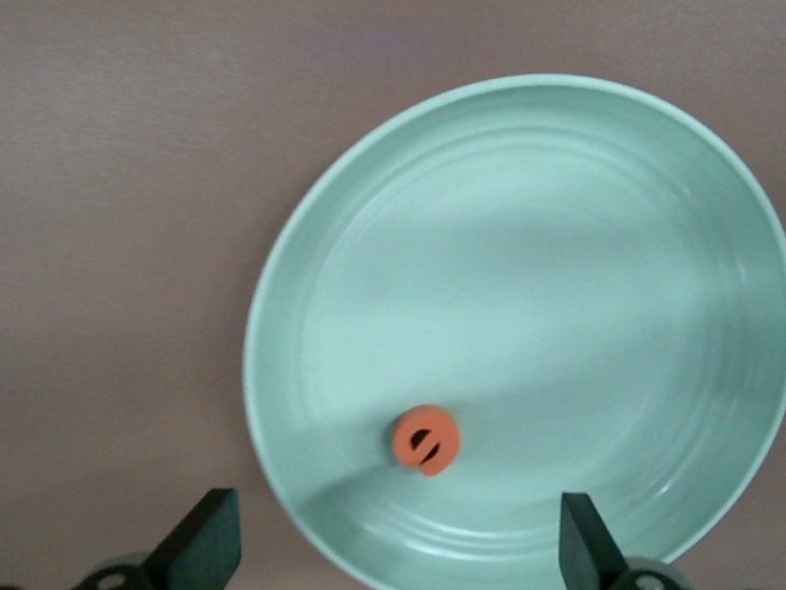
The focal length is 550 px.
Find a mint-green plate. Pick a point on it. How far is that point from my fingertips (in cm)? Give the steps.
Where the fingertips would meet: at (404, 504), depth ≈ 16.4 cm
Mint-green plate: at (541, 255), depth ≈ 20.2 cm
Forward = object depth − fingertip depth = 20.2 − 16.4 = 3.8 cm
Right of the fingertips ≈ 4.8 cm
Down from the fingertips ≈ -7.9 cm
Straight-line distance = √(forward² + right² + down²) = √(3.8² + 4.8² + (-7.9)²) = 10.0 cm
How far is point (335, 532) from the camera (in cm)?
20.2
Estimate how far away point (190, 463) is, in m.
0.211
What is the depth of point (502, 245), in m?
0.199
